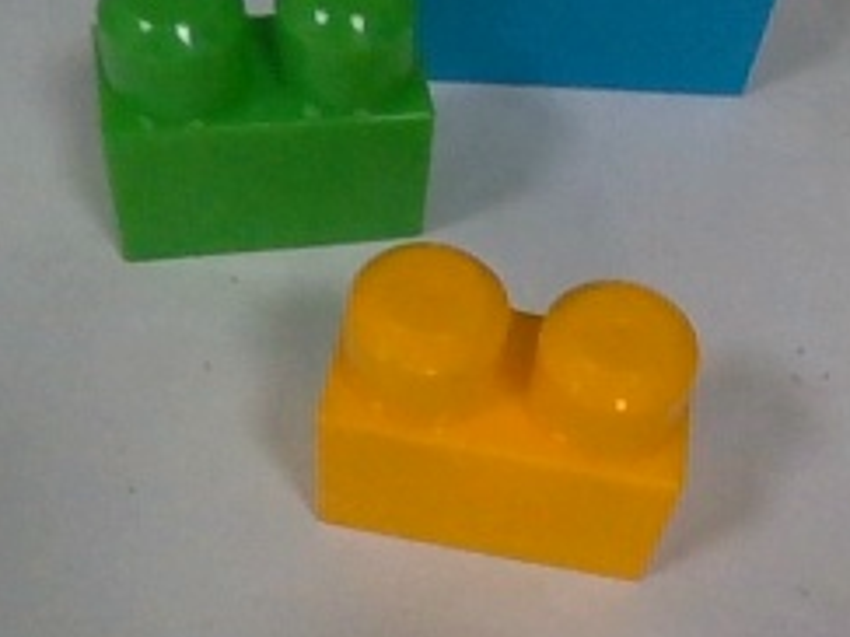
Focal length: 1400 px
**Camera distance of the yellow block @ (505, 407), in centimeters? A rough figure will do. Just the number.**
24

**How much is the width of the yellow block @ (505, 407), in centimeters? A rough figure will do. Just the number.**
6

